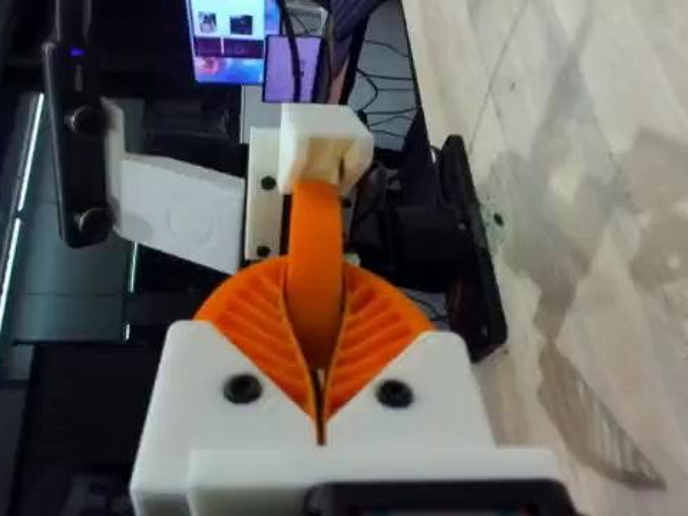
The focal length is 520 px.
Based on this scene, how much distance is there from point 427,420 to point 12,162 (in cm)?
320.4

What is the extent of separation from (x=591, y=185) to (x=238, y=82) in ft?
6.456

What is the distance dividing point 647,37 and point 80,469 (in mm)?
1746

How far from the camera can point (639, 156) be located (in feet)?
0.923

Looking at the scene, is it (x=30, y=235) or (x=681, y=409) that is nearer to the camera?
(x=681, y=409)

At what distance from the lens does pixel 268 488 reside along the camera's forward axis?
107mm

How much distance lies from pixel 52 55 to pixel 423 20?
45.8cm

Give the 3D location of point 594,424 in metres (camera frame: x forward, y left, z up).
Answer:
(0.310, -0.142, -0.095)

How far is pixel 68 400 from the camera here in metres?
1.623

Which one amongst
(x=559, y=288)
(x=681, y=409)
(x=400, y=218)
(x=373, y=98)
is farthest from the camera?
(x=373, y=98)

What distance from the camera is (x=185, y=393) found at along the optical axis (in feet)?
0.448

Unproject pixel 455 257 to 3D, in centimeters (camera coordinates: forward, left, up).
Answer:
(44.4, -9.2, 0.1)

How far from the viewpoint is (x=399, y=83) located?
8.246 ft

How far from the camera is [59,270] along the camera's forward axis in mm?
2837

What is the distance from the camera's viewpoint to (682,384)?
9.92 inches

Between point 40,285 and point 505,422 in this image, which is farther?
point 40,285

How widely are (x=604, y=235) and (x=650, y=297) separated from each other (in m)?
0.047

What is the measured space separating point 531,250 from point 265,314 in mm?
262

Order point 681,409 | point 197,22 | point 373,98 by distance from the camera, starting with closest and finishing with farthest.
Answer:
point 681,409
point 197,22
point 373,98

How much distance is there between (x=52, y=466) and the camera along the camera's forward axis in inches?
60.60

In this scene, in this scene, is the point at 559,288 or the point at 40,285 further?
the point at 40,285

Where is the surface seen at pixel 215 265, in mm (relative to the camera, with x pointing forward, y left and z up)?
(316, 79, -5)

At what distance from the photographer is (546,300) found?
0.360 meters
